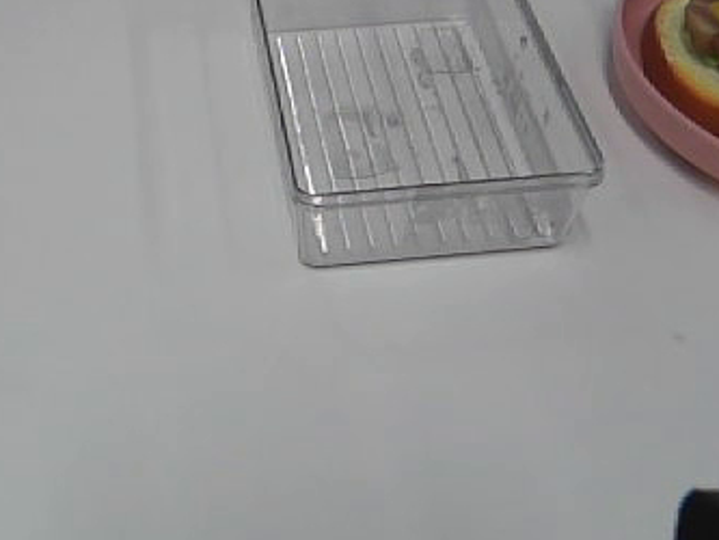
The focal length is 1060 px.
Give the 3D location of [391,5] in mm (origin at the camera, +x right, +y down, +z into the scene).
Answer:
(17, -146, 600)

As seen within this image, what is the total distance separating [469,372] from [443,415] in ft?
0.084

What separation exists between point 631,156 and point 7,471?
33.3cm

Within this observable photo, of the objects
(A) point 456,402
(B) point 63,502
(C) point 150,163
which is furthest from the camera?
(C) point 150,163

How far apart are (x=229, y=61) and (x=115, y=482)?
0.260 m

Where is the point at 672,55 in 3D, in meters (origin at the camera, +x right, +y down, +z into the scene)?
(0.154, -0.107, 0.558)

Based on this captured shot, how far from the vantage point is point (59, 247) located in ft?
1.555

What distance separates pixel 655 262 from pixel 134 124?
0.844 feet

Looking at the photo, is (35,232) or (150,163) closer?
(35,232)

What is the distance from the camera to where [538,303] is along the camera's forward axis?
18.77 inches

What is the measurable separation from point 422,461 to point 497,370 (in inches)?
2.22

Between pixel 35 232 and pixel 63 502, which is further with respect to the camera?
pixel 35 232

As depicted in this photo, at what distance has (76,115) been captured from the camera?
53.3 centimetres

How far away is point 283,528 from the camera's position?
0.392 metres

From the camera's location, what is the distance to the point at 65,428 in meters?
0.411

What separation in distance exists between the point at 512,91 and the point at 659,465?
215mm

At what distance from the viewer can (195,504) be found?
0.395 metres

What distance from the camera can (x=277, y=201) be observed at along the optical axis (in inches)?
19.85

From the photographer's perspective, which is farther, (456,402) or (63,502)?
(456,402)

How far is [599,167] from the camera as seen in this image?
1.519 feet

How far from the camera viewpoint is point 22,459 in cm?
40.0

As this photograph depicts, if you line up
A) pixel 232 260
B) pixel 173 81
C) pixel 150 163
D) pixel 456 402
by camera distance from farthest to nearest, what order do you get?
pixel 173 81, pixel 150 163, pixel 232 260, pixel 456 402

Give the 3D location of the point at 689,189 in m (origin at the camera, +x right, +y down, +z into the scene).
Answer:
(0.156, -0.038, 0.532)
